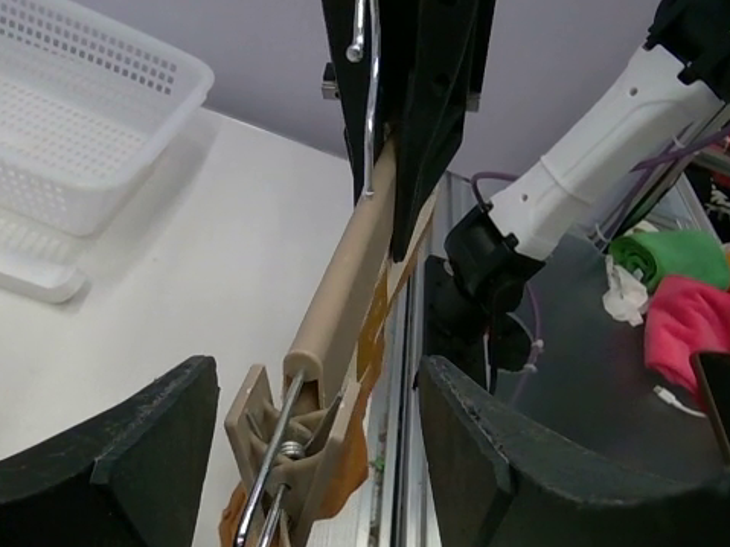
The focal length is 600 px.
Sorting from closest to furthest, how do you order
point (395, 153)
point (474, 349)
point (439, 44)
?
point (439, 44), point (395, 153), point (474, 349)

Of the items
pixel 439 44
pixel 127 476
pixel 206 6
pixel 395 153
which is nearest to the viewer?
pixel 127 476

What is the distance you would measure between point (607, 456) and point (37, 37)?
773 millimetres

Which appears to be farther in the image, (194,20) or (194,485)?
(194,20)

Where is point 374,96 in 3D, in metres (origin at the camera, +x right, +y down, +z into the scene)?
(0.003, -0.072, 0.246)

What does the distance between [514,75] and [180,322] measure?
1.717 feet

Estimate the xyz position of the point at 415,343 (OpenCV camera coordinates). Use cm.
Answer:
(5.3, 7.4, 63.1)

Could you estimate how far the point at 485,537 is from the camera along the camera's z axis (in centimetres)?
8.3

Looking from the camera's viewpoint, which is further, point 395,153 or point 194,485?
point 395,153

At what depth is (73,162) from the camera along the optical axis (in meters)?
0.626

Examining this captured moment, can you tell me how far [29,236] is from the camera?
53.6cm

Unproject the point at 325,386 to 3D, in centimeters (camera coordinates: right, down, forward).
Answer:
(-1.0, 2.8, 14.7)

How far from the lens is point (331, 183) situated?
0.772 m

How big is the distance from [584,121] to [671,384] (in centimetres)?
37.7

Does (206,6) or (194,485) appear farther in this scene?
(206,6)

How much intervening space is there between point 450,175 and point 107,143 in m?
0.467

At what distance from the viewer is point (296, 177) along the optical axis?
753 mm

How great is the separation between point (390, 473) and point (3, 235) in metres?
0.408

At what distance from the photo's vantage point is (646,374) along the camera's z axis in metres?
0.726

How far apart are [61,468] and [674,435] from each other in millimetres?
727

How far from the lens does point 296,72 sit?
797 mm

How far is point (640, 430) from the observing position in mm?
656

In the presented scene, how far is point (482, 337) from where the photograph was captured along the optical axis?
650 mm
